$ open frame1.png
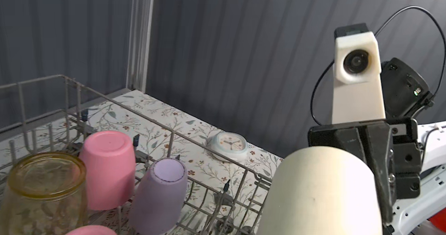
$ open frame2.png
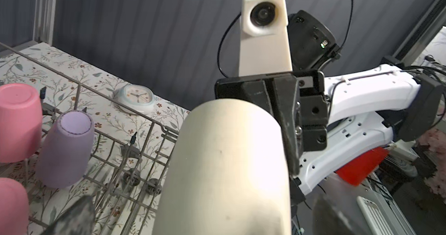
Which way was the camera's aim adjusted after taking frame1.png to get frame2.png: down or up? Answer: down
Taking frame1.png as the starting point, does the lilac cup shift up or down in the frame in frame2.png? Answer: up
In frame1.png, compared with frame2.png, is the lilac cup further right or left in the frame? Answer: right
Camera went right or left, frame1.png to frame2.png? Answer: right
